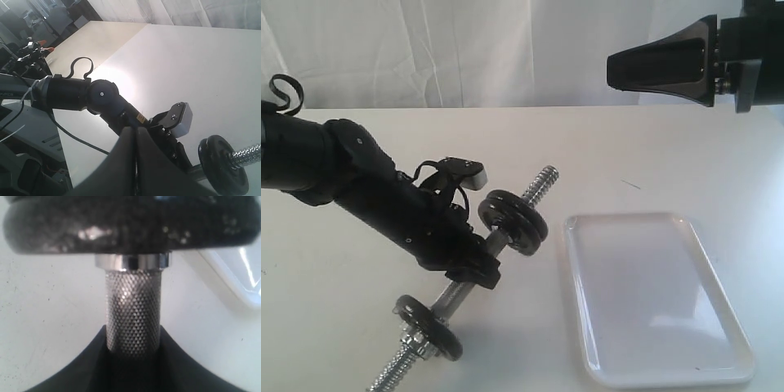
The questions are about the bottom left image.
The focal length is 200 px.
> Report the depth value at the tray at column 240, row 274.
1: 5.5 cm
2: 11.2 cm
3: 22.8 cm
3
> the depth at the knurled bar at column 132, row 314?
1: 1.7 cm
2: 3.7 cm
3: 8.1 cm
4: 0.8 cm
3
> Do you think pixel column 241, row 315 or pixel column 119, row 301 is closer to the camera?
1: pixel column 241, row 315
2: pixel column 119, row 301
2
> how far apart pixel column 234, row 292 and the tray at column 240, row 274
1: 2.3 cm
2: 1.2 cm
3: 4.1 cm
1
